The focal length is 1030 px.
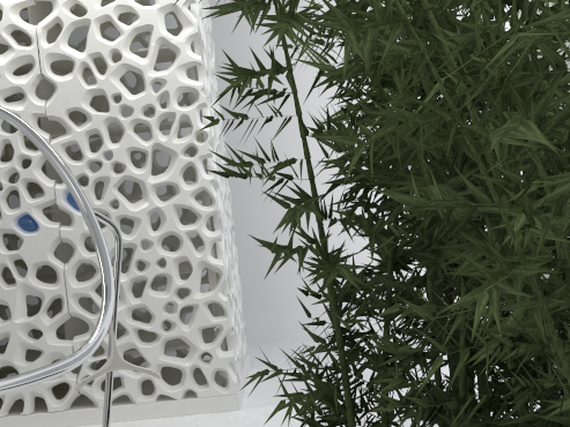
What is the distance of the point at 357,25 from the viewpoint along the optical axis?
147 cm

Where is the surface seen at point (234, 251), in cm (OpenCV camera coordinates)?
(-36, 27, 734)

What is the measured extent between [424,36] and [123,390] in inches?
172

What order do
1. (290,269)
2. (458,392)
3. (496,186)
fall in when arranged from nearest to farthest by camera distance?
(496,186) < (458,392) < (290,269)

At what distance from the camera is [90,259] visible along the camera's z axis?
6.38 m

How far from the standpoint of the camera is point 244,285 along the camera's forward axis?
8.65m

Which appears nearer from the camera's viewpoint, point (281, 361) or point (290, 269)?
point (281, 361)

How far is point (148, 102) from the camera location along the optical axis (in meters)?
6.32

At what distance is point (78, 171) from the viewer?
6.35 metres

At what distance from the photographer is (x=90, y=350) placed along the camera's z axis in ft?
14.4

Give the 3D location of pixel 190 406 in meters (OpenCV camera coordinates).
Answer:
(-0.59, 1.21, 6.42)

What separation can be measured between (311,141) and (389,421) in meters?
4.71

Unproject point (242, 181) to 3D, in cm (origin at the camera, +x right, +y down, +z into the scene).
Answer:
(-36, -27, 861)

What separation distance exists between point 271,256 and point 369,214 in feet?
17.5

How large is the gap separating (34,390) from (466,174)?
4.46 meters

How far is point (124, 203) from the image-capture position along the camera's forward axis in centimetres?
636

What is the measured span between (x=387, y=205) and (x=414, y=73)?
1.49ft

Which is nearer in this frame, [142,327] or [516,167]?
[516,167]

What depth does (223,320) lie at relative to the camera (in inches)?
251

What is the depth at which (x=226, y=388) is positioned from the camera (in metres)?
6.44

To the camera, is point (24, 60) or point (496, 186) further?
point (24, 60)

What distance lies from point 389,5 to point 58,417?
5419 millimetres

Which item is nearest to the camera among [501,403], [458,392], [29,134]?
[458,392]
